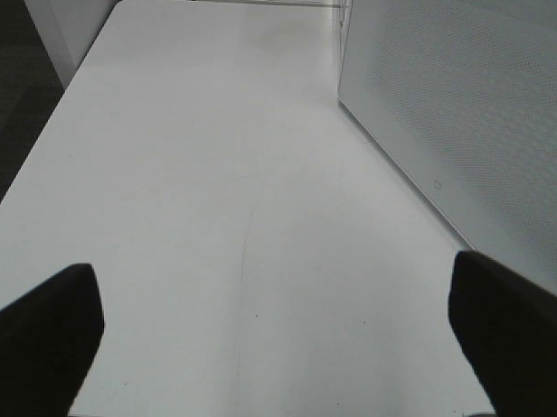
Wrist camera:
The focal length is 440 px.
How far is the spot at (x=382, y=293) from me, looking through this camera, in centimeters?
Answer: Approximately 40.1 cm.
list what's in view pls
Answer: A flat white surface, a grey panel on the right, a dark area at the left edge and two black gripper fingers.
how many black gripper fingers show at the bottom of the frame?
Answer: There are two black gripper fingers.
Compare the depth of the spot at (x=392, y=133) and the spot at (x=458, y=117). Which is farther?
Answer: My answer is the spot at (x=392, y=133).
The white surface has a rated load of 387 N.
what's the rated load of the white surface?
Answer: 387 N
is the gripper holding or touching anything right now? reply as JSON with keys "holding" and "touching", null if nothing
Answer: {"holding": null, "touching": null}
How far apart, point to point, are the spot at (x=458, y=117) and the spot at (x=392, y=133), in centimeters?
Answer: approx 10.0 cm
